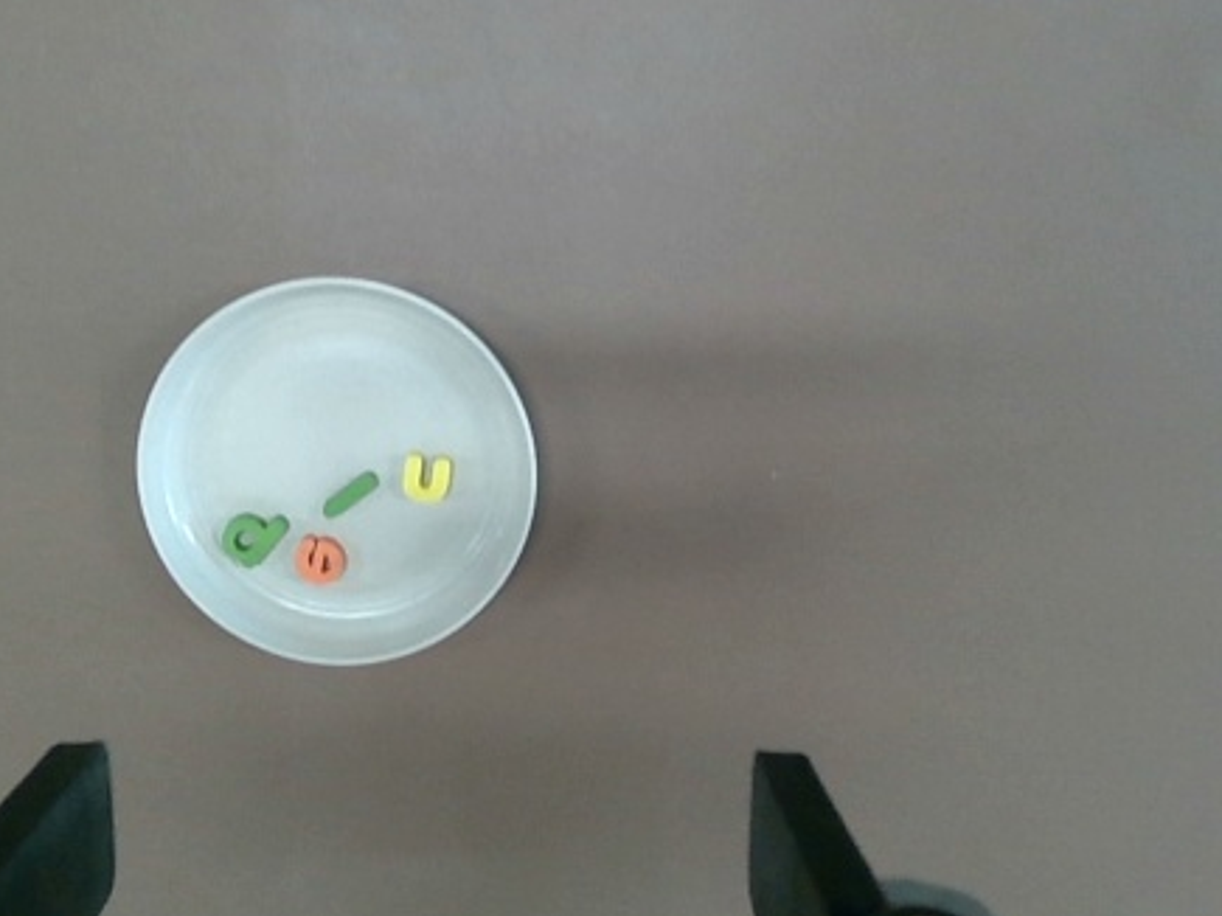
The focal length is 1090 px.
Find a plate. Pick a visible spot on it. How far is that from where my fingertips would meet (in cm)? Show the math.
Where the fingertips would meet: pixel (441, 774), depth: about 16.4 cm
Plate: pixel (332, 442), depth: about 55.8 cm
Forward = object depth - fingertip depth = 55.8 - 16.4 = 39.4 cm
Right of the fingertips: about -8.1 cm
Down from the fingertips: about -2.7 cm
Distance = sqrt(forward^2 + right^2 + down^2) = sqrt(39.4^2 + (-8.1)^2 + (-2.7)^2) = 40.3 cm
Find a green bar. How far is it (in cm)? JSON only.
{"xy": [366, 484], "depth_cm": 55.9}
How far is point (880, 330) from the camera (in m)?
0.547
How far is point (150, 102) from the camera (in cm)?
53.5
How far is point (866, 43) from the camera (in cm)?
52.3
